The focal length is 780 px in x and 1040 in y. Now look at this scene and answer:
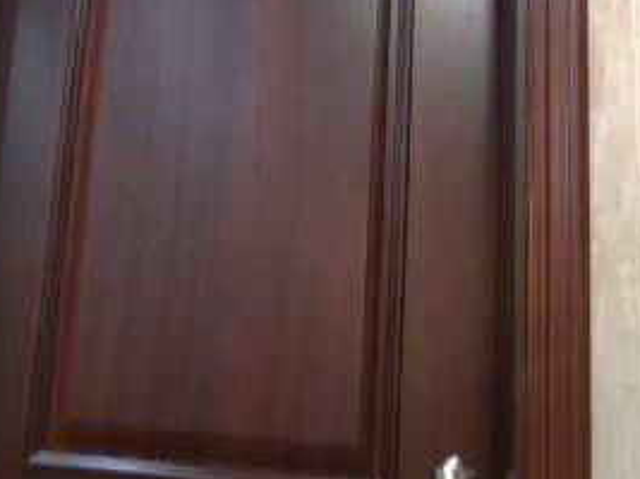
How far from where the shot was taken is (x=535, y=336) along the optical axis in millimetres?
856

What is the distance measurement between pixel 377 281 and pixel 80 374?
14.94 inches

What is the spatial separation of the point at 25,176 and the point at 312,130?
1.233 ft

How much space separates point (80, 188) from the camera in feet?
3.308

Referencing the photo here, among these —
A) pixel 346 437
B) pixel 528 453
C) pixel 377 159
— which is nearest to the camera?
pixel 528 453

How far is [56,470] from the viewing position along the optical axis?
0.925 metres

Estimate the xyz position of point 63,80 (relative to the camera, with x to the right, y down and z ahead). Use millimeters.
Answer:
(-338, -156, 1042)

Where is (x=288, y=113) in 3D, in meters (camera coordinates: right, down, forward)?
(-0.039, -0.120, 1.032)

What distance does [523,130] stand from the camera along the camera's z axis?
36.49 inches

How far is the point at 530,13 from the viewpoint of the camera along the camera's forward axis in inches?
37.58

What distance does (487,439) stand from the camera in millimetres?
928

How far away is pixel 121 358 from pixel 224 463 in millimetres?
164

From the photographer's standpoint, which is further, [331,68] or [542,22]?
[331,68]

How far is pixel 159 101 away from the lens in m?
1.036

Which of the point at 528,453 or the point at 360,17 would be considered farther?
the point at 360,17

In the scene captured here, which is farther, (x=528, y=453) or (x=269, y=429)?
(x=269, y=429)

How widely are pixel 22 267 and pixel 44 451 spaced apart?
18.1 cm

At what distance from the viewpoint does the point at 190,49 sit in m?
1.052

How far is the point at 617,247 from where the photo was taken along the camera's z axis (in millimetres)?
888

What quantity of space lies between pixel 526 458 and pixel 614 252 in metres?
0.204

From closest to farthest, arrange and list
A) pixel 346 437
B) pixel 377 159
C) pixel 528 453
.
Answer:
1. pixel 528 453
2. pixel 346 437
3. pixel 377 159

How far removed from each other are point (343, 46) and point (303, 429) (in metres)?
0.382

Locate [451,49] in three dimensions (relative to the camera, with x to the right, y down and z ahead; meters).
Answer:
(0.172, -0.182, 1.049)
